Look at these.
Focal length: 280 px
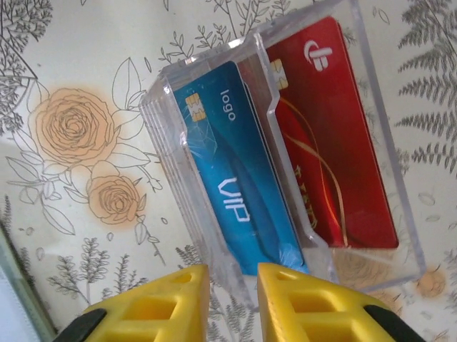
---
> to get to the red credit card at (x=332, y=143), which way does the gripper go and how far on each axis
To get to the red credit card at (x=332, y=143): 3.7 cm to the right, 3.7 cm up and 3.0 cm forward.
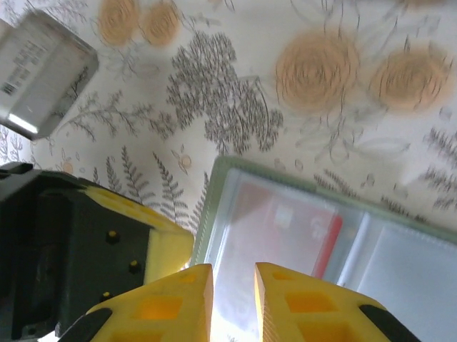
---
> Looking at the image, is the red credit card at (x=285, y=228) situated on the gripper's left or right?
Right, that's it.
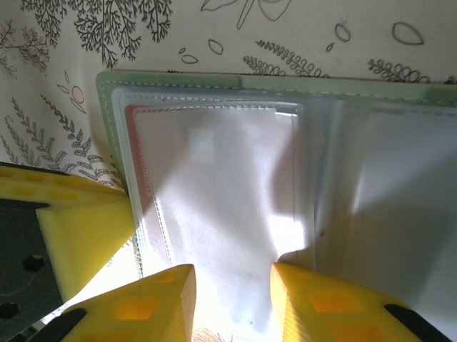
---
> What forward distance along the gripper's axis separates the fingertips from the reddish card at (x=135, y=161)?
Close to 2.7 cm.
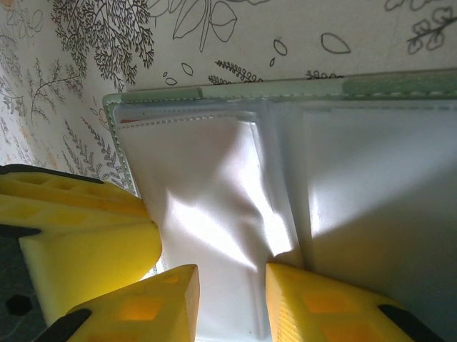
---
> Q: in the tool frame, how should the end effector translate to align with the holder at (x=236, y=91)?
The move is 0.0 cm to the right and 5.9 cm up.
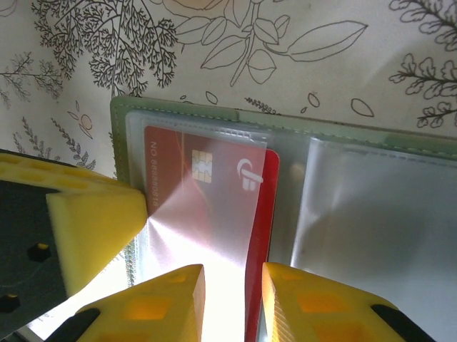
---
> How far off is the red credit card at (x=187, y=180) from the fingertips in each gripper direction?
Estimate: 1.7 cm to the left, 2.6 cm up and 2.1 cm forward.
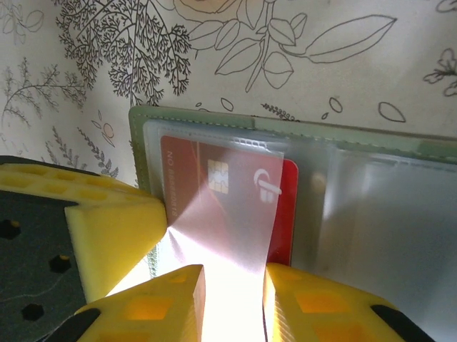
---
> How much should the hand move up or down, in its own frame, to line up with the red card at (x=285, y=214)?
Roughly 2.2 cm up.
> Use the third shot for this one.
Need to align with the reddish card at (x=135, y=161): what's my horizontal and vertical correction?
Needs 3.6 cm to the left and 3.1 cm up to point at the reddish card at (x=135, y=161).
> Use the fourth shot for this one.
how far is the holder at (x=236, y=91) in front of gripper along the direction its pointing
1.1 cm along the approach axis.
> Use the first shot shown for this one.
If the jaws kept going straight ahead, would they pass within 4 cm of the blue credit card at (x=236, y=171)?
yep
